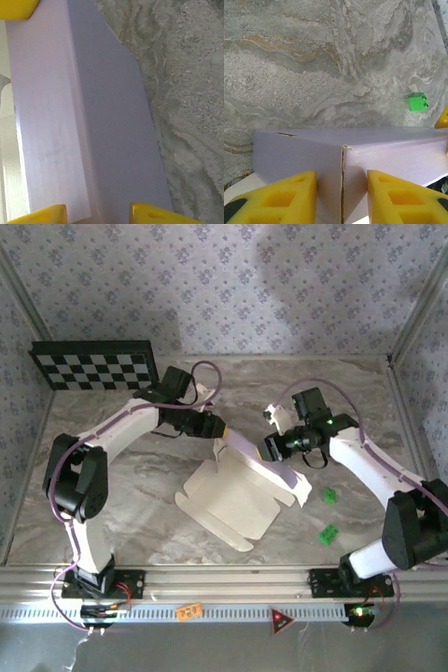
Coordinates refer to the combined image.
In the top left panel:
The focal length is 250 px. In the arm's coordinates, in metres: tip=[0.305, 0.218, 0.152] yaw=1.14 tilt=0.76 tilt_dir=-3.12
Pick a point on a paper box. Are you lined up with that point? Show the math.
Paper box: at (76, 115)
Going straight down, the gripper lands at: (99, 216)
Offset right in the image: about -0.005 m
Offset up in the image: about 0.038 m
Image right, in the arm's axes = (cos(yaw), sin(yaw)) = (cos(1.14), sin(1.14)) = (0.418, 0.909)
Image up, in the arm's axes = (-sin(yaw), cos(yaw)) = (-0.909, 0.418)
Move = offset right * image right + offset up * image up = -0.005 * (0.418, 0.909) + 0.038 * (-0.909, 0.418) = (-0.037, 0.011) m
Goal = tip + move = (0.305, 0.218) + (-0.037, 0.011) = (0.268, 0.229) m
Length of the move = sqrt((-0.037)^2 + 0.011^2) = 0.039 m
Lined up (within 0.02 m)? 0.039 >= 0.02, so no
